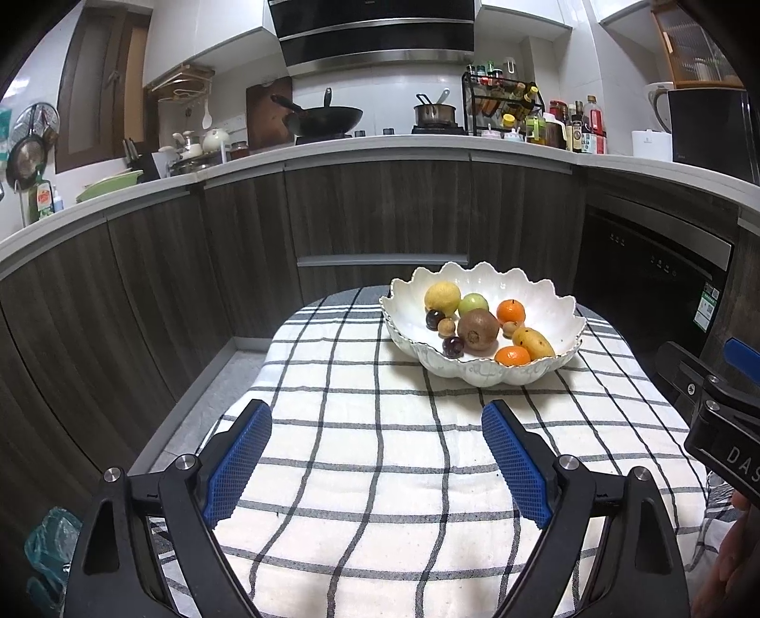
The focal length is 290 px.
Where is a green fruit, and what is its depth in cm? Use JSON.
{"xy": [473, 301], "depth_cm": 41.1}
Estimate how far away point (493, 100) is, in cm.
90.3
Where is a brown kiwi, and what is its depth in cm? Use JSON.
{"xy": [479, 327], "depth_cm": 35.3}
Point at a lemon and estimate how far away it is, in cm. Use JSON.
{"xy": [441, 297], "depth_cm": 42.6}
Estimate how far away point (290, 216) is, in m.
0.905
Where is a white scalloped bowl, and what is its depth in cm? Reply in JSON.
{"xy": [550, 314], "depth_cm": 39.1}
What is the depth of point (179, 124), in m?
1.081
